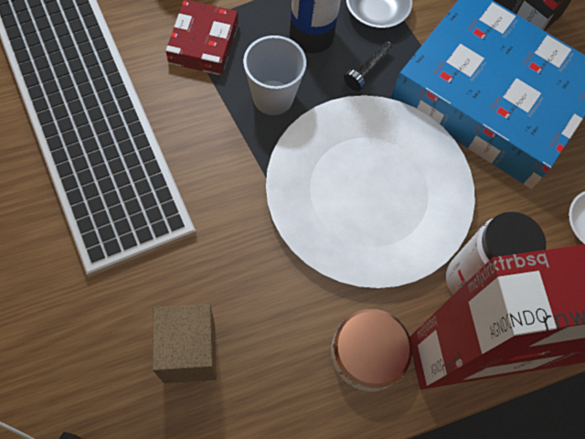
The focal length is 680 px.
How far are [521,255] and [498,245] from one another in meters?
0.163

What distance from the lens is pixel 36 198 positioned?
79.7 cm

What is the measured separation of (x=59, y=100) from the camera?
2.716ft

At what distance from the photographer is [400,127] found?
0.846m

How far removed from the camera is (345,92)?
2.865 feet

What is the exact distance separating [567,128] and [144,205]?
19.93 inches

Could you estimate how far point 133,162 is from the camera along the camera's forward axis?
2.634 ft

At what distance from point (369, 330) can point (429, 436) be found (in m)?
0.970

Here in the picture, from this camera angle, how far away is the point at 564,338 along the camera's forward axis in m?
0.533

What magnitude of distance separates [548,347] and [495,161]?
0.326 meters

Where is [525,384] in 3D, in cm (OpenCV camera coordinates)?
(25.8, 18.3, 74.8)

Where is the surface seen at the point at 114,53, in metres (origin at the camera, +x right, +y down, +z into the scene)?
(-0.226, -0.211, 0.860)

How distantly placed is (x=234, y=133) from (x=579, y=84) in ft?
1.407

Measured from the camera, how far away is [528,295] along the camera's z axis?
48.2cm

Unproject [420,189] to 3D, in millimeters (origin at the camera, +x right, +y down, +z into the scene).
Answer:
(156, -36, 824)

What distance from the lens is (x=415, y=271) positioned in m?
0.774

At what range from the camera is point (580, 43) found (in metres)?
0.923

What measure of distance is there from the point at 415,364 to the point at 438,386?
3.3cm
